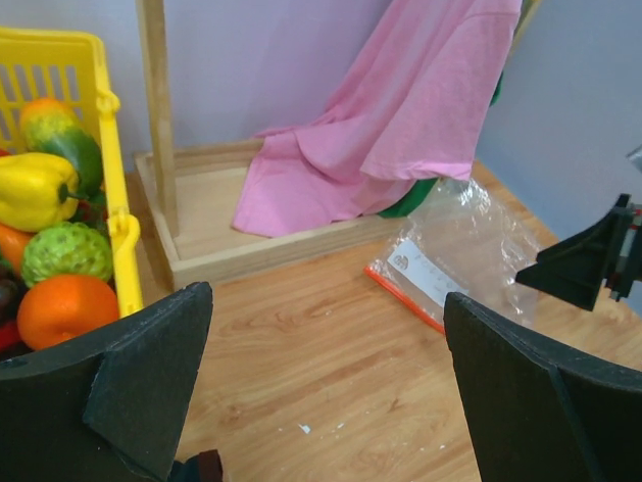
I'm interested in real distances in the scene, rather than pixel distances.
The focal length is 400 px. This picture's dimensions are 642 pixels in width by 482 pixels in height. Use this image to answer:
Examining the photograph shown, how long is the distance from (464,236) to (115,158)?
1.739 feet

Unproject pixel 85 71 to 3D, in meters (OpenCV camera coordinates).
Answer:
(-0.270, -0.193, 0.457)

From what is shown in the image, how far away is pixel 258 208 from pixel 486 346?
0.568 metres

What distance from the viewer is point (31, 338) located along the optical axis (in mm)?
331

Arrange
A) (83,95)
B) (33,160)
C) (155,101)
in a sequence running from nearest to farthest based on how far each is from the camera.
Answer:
(33,160) < (155,101) < (83,95)

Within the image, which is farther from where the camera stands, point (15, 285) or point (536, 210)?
point (536, 210)

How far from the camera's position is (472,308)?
0.393 ft

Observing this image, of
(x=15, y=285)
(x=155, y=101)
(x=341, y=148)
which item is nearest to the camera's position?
(x=15, y=285)

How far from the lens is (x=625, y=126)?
686 millimetres

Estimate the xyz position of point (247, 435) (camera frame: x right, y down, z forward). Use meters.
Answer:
(-0.080, 0.213, 0.433)

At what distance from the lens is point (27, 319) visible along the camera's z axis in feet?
1.078

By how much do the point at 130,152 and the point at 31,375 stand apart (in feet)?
2.155

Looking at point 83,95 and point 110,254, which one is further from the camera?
point 83,95

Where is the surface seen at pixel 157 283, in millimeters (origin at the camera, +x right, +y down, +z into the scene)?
(-218, 56, 533)

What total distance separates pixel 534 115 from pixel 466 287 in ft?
1.454

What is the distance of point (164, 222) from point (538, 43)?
782 mm

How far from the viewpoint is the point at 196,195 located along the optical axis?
64.5 cm

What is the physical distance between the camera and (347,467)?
1.416 ft

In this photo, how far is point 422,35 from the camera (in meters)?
0.455

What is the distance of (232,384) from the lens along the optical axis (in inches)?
18.36

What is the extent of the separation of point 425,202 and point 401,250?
97 mm

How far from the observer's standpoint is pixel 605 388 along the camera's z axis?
0.061 m
